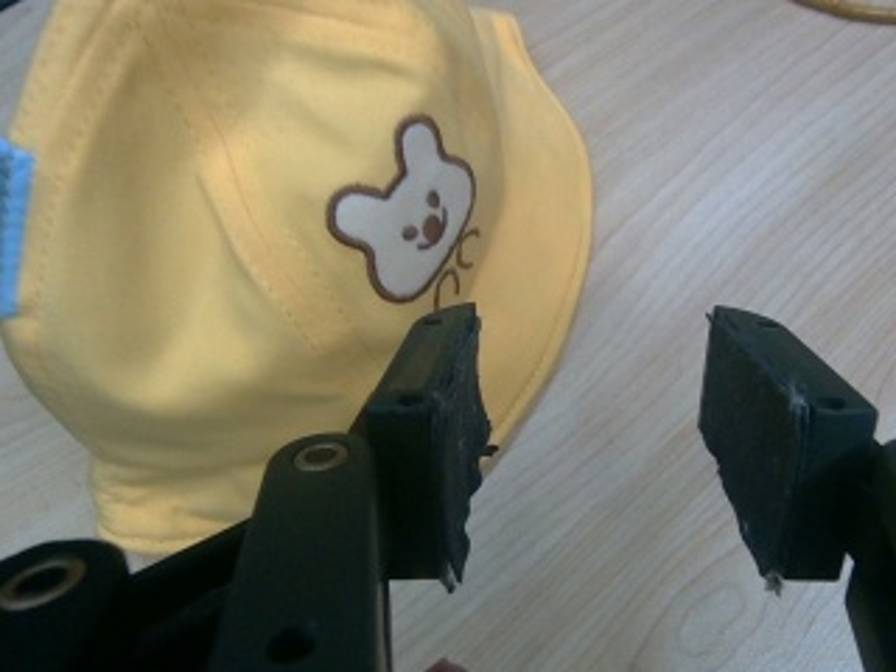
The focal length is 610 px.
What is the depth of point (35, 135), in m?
0.126
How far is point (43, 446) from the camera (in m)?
0.237
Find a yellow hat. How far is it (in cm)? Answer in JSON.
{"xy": [312, 172], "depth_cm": 14.7}
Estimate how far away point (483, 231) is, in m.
0.196
